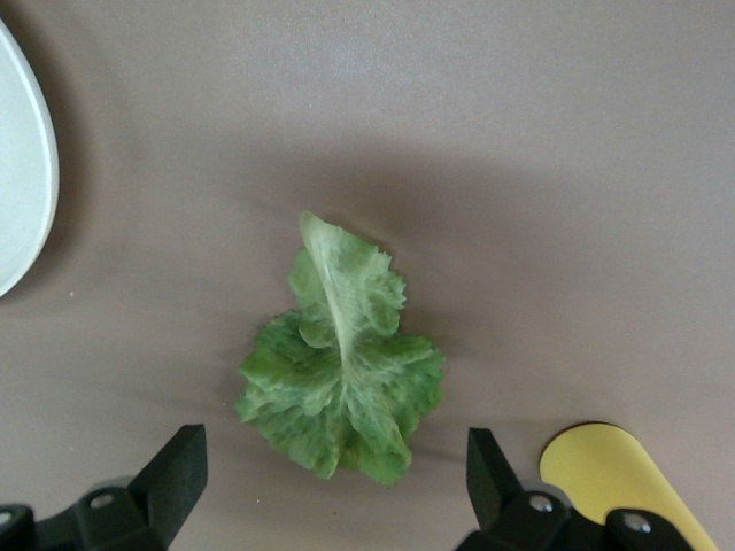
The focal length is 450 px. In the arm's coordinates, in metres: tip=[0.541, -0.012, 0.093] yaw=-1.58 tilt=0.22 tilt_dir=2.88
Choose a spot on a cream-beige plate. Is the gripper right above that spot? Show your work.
Cream-beige plate: at (17, 172)
Where the gripper would land: (356, 340)
Error right in the image ≈ -0.176 m
Error up in the image ≈ 0.089 m
Image right, in the arm's axes = (cos(yaw), sin(yaw)) = (cos(-1.58), sin(-1.58)) = (-0.009, -1.000)
Image up, in the arm's axes = (-sin(yaw), cos(yaw)) = (1.000, -0.009)
Move = error right × image right + error up × image up = -0.176 × (-0.009, -1.000) + 0.089 × (1.000, -0.009) = (0.091, 0.175) m
Goal = tip + move = (0.541, -0.012) + (0.091, 0.175) = (0.632, 0.163) m
Distance to move = √(0.091² + 0.175²) = 0.197 m
Lined up (within 0.02 m)? 0.197 ≥ 0.02, so no
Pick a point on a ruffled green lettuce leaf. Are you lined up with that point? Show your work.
Ruffled green lettuce leaf: at (341, 372)
Where the gripper would land: (356, 340)
Error right in the image ≈ -0.009 m
Error up in the image ≈ -0.022 m
Image right, in the arm's axes = (cos(yaw), sin(yaw)) = (cos(-1.58), sin(-1.58)) = (-0.009, -1.000)
Image up, in the arm's axes = (-sin(yaw), cos(yaw)) = (1.000, -0.009)
Move = error right × image right + error up × image up = -0.009 × (-0.009, -1.000) + (-0.022) × (1.000, -0.009) = (-0.022, 0.009) m
Goal = tip + move = (0.541, -0.012) + (-0.022, 0.009) = (0.519, -0.003) m
Distance to move = √((-0.022)² + 0.009²) = 0.024 m
Lined up (within 0.02 m)? 0.024 ≥ 0.02, so no
